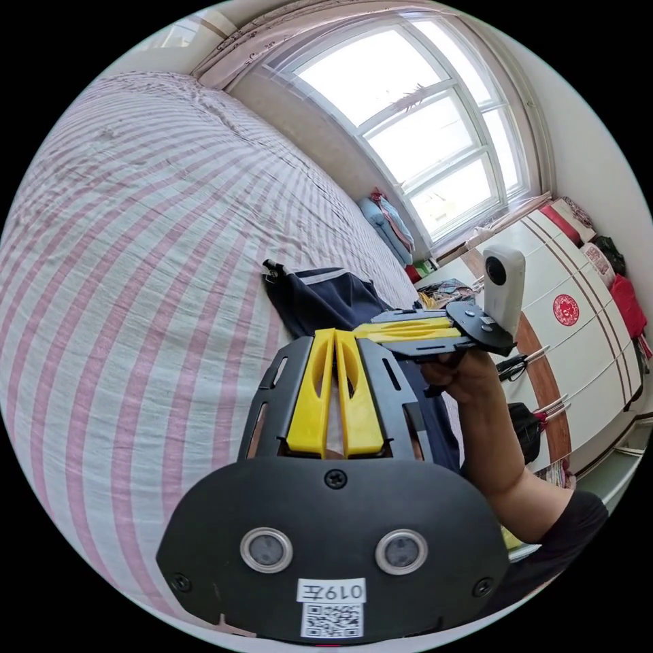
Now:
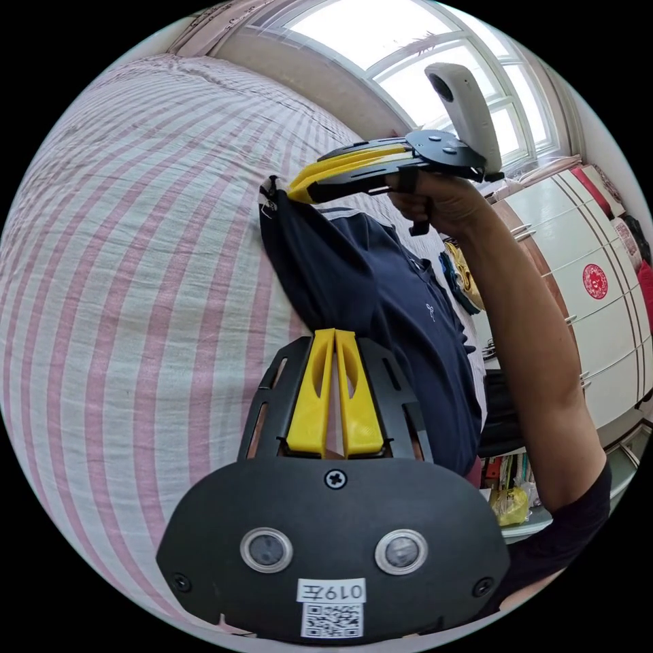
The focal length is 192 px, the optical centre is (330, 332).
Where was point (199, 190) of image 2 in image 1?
[226, 243]
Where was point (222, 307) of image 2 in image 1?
[245, 338]
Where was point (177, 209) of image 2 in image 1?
[212, 257]
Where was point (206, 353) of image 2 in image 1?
[231, 371]
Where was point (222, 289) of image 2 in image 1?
[245, 325]
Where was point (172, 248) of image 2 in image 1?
[208, 288]
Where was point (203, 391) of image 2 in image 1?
[229, 399]
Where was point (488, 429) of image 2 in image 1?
[470, 466]
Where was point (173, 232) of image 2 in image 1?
[209, 275]
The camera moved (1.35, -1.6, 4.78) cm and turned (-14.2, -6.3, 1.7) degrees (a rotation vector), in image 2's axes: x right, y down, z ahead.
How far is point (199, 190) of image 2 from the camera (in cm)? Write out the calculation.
In image 1: (226, 243)
Lens distortion: too large to triangulate
Depth ≈ 11.4 cm
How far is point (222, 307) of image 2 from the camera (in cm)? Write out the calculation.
In image 1: (245, 338)
Lens distortion: too large to triangulate
Depth ≈ 11.3 cm
